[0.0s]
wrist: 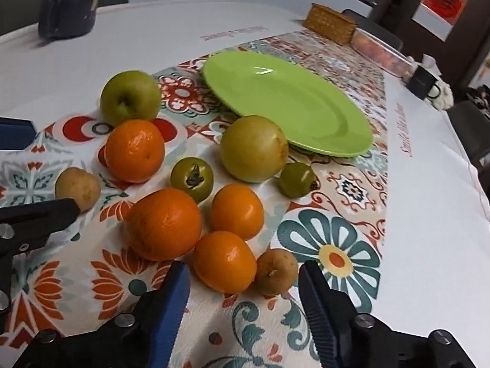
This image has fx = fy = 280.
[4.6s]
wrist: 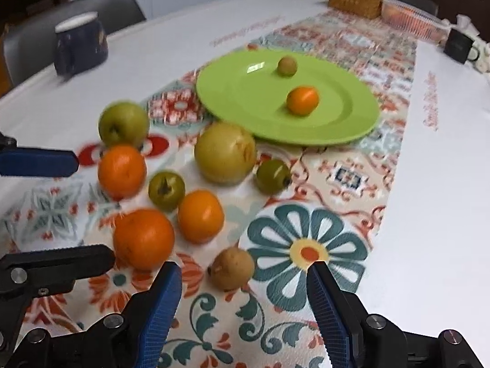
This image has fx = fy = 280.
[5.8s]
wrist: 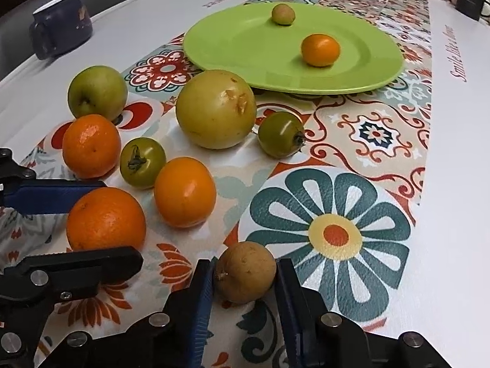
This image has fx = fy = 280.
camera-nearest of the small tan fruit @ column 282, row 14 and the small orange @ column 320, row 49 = the small orange
